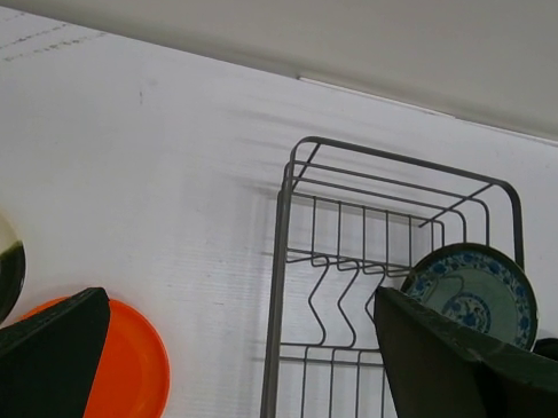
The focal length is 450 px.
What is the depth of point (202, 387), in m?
0.43
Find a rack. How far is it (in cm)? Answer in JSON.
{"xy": [362, 212], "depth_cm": 52.4}
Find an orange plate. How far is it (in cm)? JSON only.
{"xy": [131, 387], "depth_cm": 40.7}
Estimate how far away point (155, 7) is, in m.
0.45
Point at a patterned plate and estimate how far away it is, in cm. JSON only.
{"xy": [470, 282], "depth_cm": 44.8}
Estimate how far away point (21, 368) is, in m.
0.09
